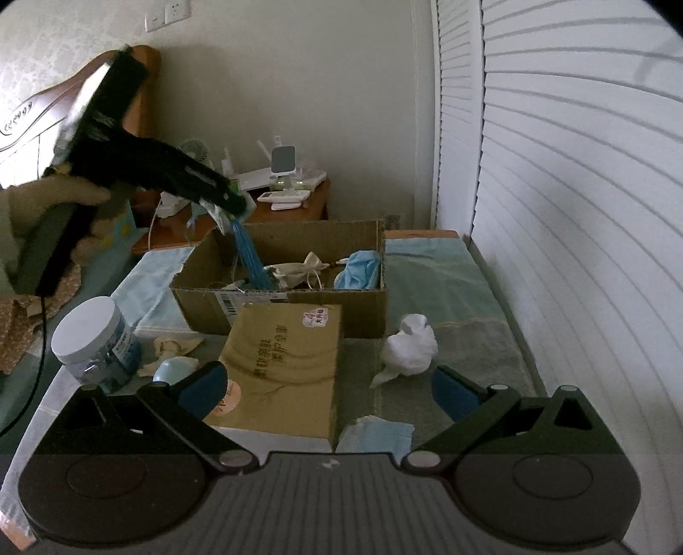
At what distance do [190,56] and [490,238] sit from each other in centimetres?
99.6

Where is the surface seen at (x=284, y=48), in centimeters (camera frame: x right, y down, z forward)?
(-14.8, -71.6, 71.8)

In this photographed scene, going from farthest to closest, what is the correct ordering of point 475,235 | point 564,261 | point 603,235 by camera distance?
1. point 475,235
2. point 564,261
3. point 603,235

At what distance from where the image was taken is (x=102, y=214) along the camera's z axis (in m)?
0.167

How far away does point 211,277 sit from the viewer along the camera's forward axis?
39.4 cm

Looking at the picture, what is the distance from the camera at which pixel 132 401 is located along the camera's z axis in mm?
73

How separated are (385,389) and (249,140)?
2.968ft

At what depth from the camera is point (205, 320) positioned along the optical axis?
1.081ft

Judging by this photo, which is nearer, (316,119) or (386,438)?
(386,438)

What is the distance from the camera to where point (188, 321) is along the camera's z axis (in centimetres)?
33.6

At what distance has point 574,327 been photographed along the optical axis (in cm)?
21.1

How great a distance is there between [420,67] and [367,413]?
2.943 ft

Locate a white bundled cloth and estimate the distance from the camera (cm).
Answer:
(410,346), 25.7 cm

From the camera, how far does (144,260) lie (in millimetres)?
508

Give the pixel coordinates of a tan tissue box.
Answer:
(285,367)

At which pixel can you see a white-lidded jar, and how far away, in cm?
(96,337), 25.1 cm

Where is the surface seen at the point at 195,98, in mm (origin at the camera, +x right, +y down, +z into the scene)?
(-444, -624, 805)

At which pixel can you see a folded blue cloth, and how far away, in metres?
(375,435), 0.202 metres

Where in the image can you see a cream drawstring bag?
(305, 269)

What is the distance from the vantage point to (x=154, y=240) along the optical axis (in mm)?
705

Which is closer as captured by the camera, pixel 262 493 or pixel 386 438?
pixel 262 493

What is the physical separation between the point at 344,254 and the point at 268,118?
69.6cm
